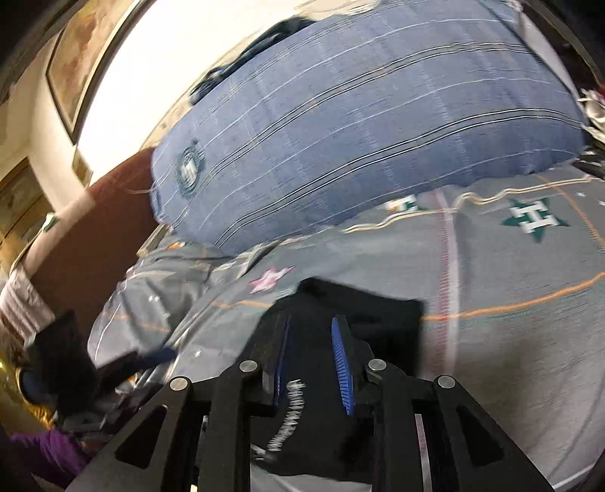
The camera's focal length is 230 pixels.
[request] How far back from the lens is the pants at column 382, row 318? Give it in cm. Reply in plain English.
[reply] The camera sees the pants at column 382, row 318 at a depth of 21.8cm.
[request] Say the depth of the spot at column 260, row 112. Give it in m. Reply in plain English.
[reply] The distance from the camera to the spot at column 260, row 112 is 0.435m.
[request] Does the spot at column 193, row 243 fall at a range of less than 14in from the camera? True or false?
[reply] false
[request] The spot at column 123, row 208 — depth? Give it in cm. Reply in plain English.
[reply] The spot at column 123, row 208 is at a depth of 65.9cm.
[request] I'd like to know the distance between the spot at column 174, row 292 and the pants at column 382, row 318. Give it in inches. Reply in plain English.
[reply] Between the spot at column 174, row 292 and the pants at column 382, row 318, the distance is 20.8in.
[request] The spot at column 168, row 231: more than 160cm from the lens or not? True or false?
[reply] false
